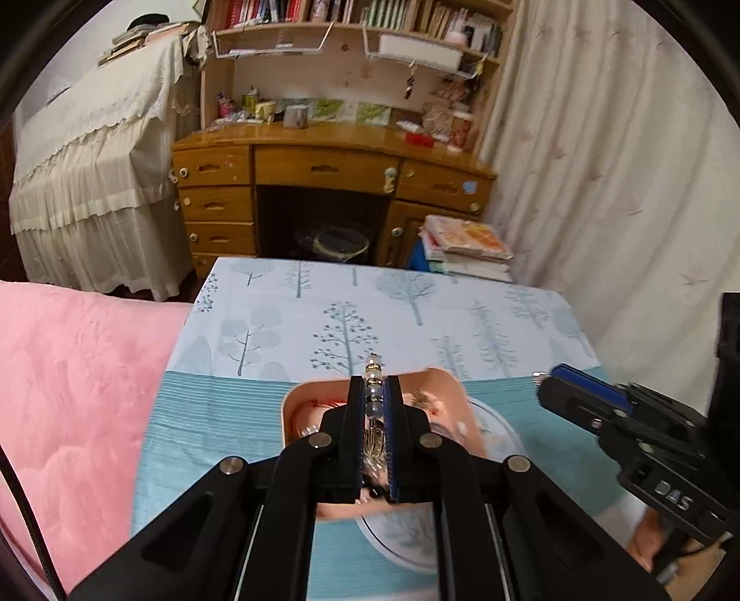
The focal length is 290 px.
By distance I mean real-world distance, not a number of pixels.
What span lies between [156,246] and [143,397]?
877 mm

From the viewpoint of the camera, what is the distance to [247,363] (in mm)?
306

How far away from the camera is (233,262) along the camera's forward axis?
1.378ft

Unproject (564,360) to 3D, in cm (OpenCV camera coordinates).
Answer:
(32.2, 7.6, 38.0)

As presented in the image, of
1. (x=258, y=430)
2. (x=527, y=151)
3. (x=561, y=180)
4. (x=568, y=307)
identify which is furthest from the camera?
(x=527, y=151)

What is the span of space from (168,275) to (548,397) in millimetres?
1377

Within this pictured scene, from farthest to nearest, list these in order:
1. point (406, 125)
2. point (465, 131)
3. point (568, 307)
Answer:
1. point (406, 125)
2. point (465, 131)
3. point (568, 307)

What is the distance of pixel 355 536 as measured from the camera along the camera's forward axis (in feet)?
0.652

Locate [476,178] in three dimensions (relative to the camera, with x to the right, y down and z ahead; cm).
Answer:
(37.7, -47.4, 86.4)

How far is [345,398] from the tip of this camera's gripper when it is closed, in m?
0.171

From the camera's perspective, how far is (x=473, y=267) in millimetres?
784

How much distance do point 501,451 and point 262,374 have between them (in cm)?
28.7

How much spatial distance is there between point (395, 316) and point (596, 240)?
514 millimetres

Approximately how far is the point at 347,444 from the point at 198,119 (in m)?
1.398

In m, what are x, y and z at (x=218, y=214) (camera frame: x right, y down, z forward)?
(-0.581, -0.383, 0.945)

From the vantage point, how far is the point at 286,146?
78.6 centimetres

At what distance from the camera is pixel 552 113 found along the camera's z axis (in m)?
0.549

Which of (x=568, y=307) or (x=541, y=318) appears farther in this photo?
(x=568, y=307)

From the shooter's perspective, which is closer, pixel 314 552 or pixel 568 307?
pixel 314 552

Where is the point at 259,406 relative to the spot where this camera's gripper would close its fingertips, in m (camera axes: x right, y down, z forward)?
(-0.115, 0.063, 0.144)

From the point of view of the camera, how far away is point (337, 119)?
113.7 centimetres

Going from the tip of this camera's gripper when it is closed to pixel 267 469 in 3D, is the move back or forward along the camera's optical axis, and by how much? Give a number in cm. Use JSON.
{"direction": "back", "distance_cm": 6.1}

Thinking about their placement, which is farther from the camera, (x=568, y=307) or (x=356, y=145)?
(x=356, y=145)

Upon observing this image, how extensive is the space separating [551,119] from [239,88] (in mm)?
1331

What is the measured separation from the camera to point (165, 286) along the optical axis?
1069mm

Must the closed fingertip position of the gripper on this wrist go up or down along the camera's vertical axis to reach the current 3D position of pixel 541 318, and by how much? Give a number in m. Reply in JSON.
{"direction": "up", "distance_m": 0.026}

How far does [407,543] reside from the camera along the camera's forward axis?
19.7cm
